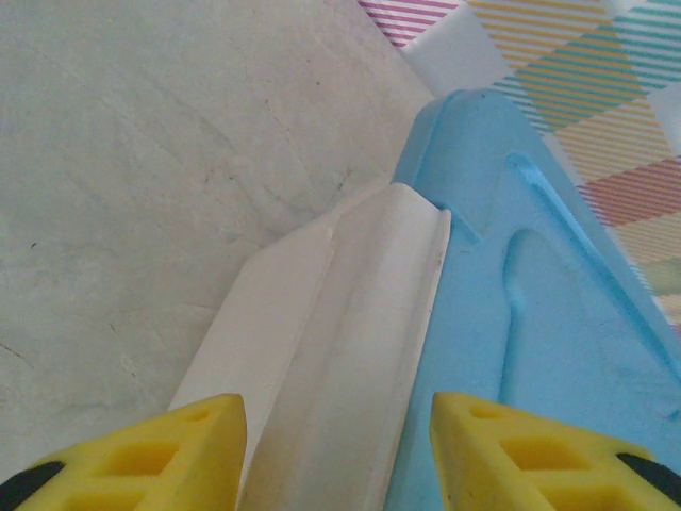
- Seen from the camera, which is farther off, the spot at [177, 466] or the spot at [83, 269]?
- the spot at [83, 269]
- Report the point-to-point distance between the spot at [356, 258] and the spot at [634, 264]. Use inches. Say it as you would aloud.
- twenty-five inches
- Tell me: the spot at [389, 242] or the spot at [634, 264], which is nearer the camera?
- the spot at [389, 242]
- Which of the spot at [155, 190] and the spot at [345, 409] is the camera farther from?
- the spot at [155, 190]
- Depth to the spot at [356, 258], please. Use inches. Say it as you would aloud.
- four inches
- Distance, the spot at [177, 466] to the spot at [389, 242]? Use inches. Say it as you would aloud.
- three inches
